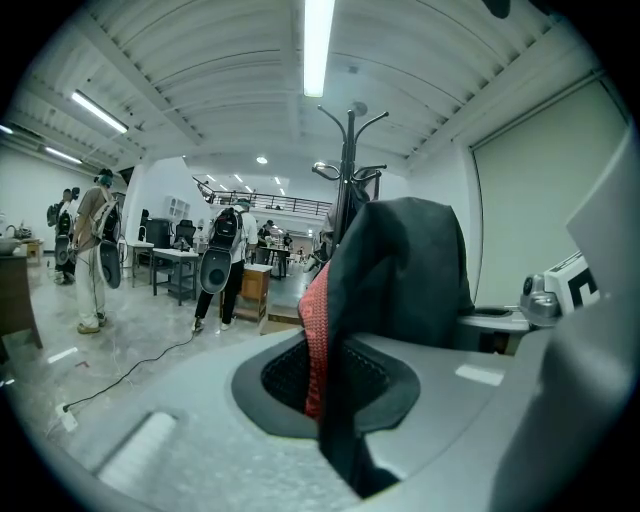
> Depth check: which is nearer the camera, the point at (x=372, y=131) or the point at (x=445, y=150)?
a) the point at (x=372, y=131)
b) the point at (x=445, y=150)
b)
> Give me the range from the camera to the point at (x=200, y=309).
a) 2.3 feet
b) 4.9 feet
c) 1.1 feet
b)
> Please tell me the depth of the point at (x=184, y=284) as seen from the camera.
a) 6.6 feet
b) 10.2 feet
a)
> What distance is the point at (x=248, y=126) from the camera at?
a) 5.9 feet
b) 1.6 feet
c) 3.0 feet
a)
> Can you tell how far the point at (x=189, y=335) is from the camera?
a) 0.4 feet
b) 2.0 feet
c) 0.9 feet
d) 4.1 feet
d)
